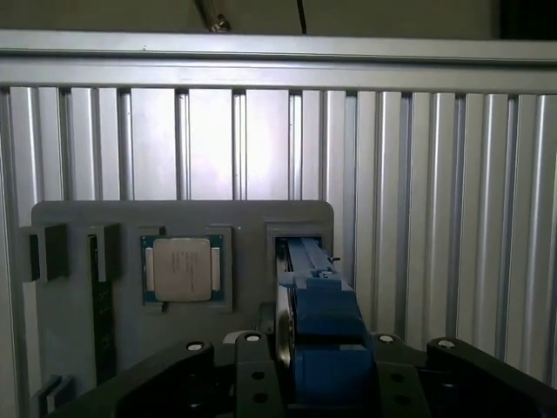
Query: What's the z-distance of point <104, 337> from the camera?
A: 2.36 m
B: 1.08 m
C: 0.23 m
D: 0.50 m
Result: C
Query: Point <347, 345> and point <218, 335>: which is further from the camera?
A: point <347, 345>
B: point <218, 335>
Result: B
Query: What is the true 3D distance from point <426, 244> to point <407, 331>?
A: 0.12 m
B: 0.07 m
C: 0.04 m
D: 0.02 m
Result: B
Query: What distance separates point <133, 262> from the camera?
A: 0.23 m
B: 0.13 m
Result: A
Query: i need the depth for point <396, 73>
A: 0.13 m
B: 0.24 m
Result: B
